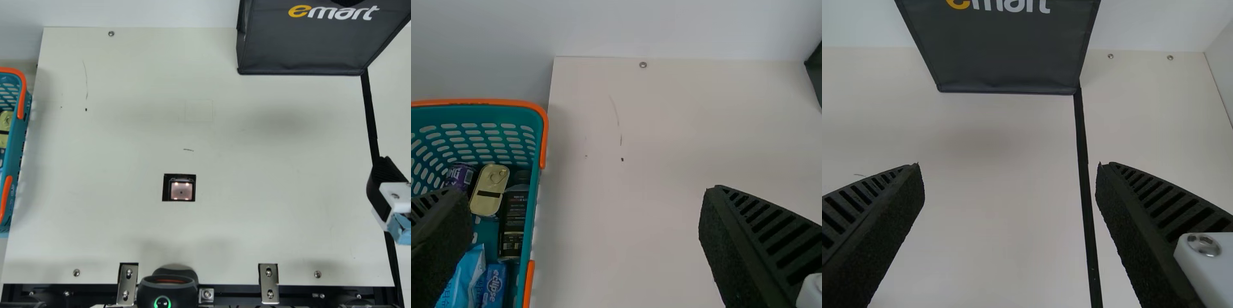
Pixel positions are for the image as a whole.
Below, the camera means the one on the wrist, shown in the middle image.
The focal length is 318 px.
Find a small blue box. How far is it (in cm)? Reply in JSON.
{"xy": [494, 287], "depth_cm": 52.1}
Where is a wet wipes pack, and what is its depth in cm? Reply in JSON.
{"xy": [454, 301], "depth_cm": 48.6}
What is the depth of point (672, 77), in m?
0.59
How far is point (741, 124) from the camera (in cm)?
54.0
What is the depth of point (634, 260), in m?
0.43
